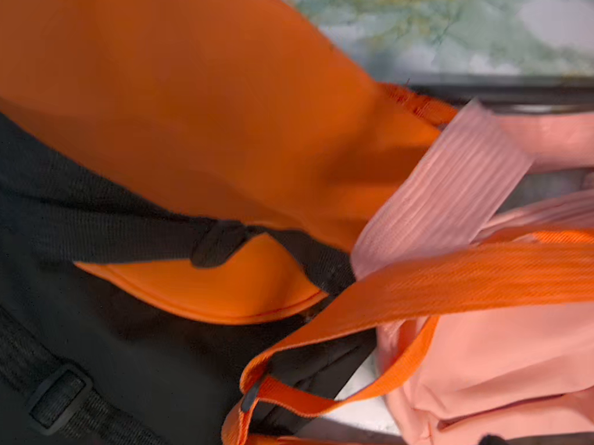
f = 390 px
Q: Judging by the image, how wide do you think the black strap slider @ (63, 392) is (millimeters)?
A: 24 mm
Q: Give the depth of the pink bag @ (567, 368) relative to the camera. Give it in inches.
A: 10 in
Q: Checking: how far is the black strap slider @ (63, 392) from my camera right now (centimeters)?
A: 21 cm
